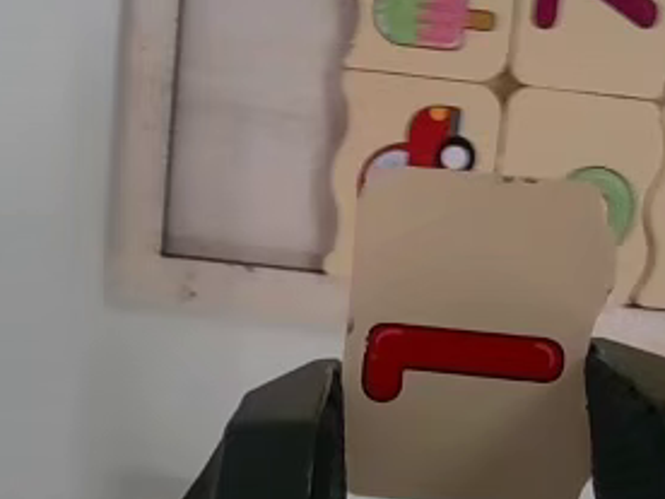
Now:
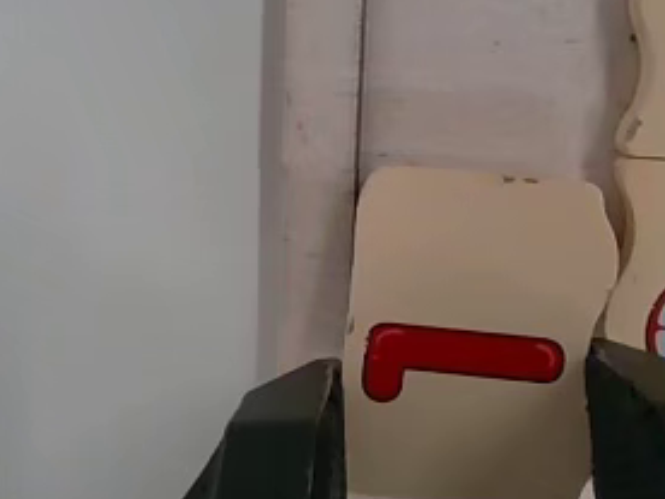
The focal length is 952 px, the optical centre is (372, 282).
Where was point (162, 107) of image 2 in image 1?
[54, 22]
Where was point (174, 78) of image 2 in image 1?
[63, 4]
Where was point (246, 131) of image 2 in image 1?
[107, 41]
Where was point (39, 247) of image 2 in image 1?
out of view
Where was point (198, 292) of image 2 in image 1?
[71, 147]
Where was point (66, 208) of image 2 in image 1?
out of view
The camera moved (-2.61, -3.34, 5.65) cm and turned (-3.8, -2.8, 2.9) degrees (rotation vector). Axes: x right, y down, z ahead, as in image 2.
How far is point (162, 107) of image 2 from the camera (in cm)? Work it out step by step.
Match in image 1: (54, 22)
Lens distortion: small
With the camera's turn undone = (54, 22) rotated by (3.8, 2.8, -2.9) degrees = (85, -27)
Shift in y = -27 − 107 = -134 px
Pixels from centre = -27 − 282 = -309 px
Depth = (focal length × move down − pixels from centre × move ahead) ÷ shift = (952 × (-3.34) − (-309) × 5.65) ÷ (-134) = (-3179.68 − (-1745.85)) ÷ (-134) = -1433.83 ÷ (-134) = 10.7 cm
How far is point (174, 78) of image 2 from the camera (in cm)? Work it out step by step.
Match in image 1: (63, 4)
Lens distortion: small
With the camera's turn undone = (63, 4) rotated by (3.8, 2.8, -2.9) degrees = (92, -46)
Shift in y = -46 − 78 = -124 px
Pixels from centre = -46 − 282 = -328 px
Depth = (focal length × move down − pixels from centre × move ahead) ÷ shift = (952 × (-3.34) − (-328) × 5.65) ÷ (-124) = (-3179.68 − (-1853.2)) ÷ (-124) = -1326.48 ÷ (-124) = 10.7 cm
